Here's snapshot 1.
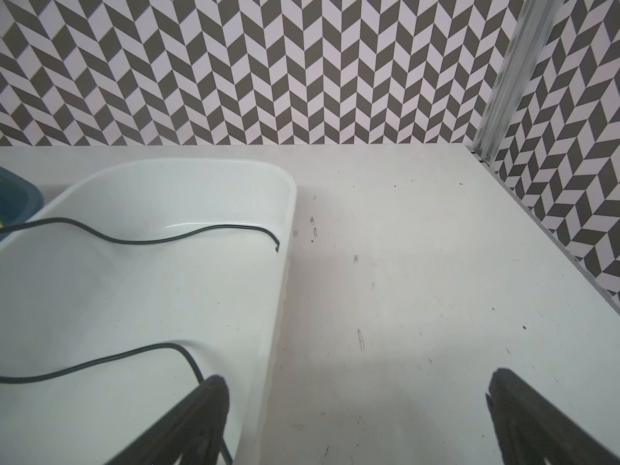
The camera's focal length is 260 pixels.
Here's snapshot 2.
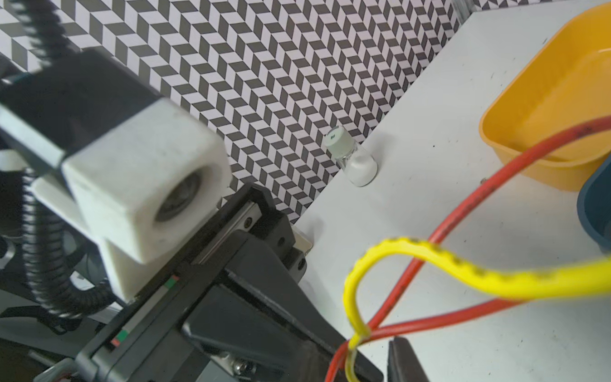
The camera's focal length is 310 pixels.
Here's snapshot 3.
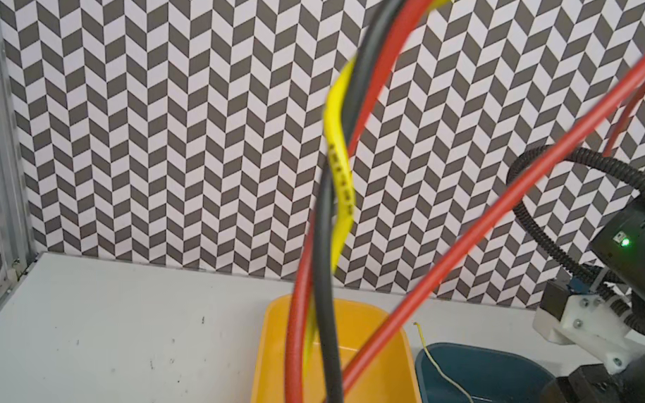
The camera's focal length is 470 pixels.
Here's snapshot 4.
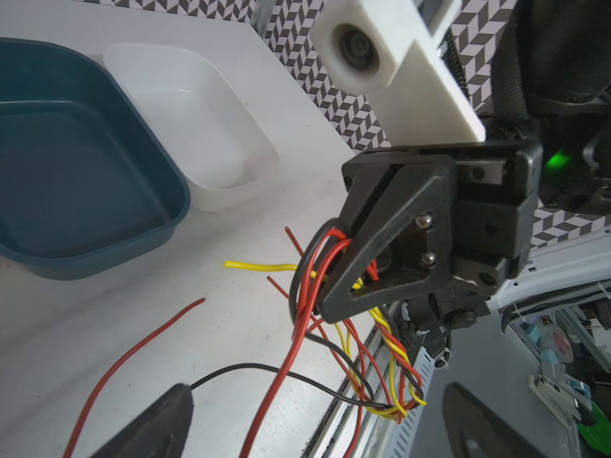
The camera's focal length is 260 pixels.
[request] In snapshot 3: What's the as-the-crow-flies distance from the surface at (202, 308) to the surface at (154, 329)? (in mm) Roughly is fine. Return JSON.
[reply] {"result_mm": 77}
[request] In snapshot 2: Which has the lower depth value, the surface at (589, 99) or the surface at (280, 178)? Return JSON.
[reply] {"result": "surface at (589, 99)"}
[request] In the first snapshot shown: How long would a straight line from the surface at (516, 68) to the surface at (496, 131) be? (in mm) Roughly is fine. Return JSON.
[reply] {"result_mm": 89}
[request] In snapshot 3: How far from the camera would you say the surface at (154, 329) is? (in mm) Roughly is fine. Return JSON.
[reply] {"result_mm": 590}
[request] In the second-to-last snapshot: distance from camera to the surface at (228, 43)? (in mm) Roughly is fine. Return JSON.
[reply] {"result_mm": 598}
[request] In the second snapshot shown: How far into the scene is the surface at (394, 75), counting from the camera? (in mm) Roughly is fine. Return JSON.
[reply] {"result_mm": 741}
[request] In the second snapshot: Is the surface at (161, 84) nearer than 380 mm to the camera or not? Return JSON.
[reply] {"result": false}
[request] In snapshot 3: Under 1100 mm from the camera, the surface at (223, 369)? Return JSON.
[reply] {"result": true}
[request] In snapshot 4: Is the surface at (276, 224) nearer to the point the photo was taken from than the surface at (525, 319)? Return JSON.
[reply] {"result": true}
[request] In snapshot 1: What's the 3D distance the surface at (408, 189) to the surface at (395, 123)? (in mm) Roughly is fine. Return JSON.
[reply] {"result_mm": 149}
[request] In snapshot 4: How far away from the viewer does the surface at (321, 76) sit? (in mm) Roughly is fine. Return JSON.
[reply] {"result_mm": 749}
